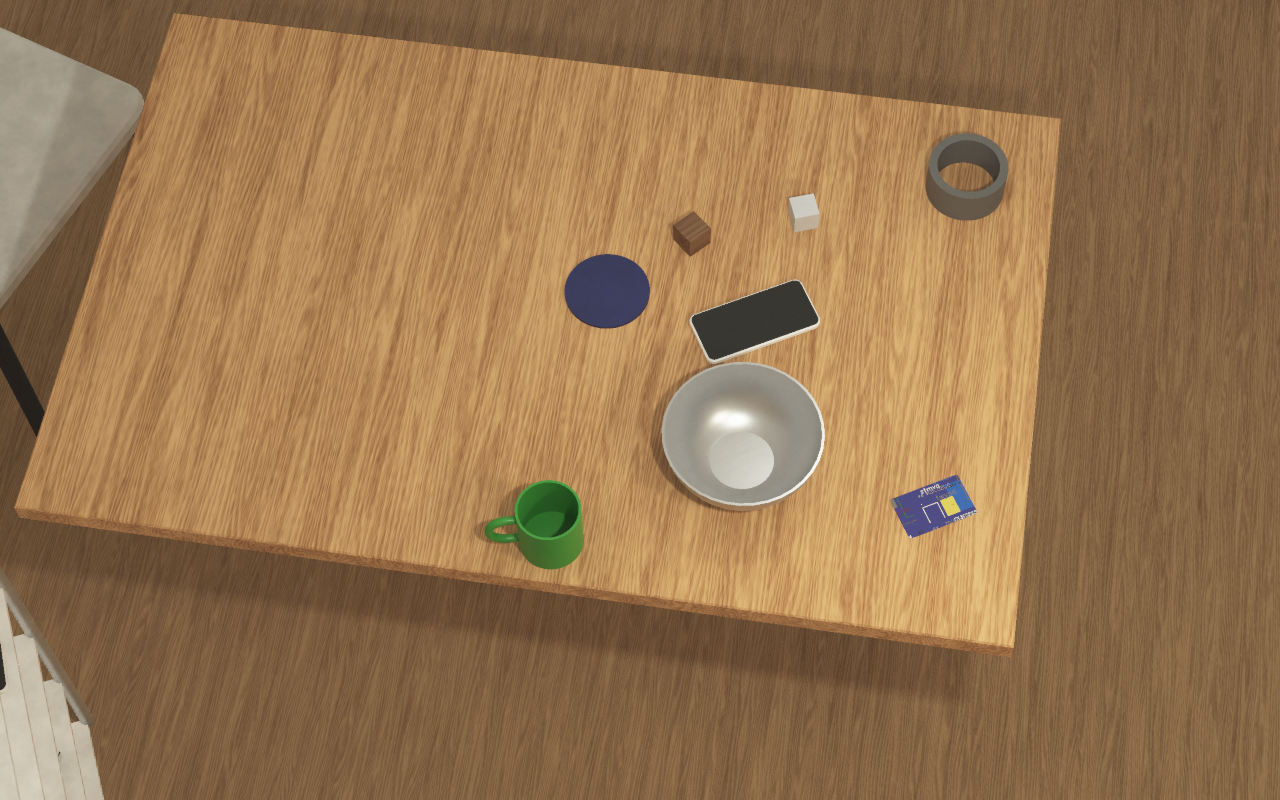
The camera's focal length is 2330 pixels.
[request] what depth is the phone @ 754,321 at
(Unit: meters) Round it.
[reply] 2.8 m
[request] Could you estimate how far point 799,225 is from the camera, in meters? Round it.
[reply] 2.8 m
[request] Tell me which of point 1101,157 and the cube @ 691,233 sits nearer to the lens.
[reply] The cube @ 691,233
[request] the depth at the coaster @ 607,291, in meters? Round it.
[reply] 2.8 m
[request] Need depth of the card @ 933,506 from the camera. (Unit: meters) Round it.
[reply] 2.7 m
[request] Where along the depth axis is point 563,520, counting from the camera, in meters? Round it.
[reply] 2.7 m
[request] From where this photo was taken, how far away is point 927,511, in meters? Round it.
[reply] 2.7 m
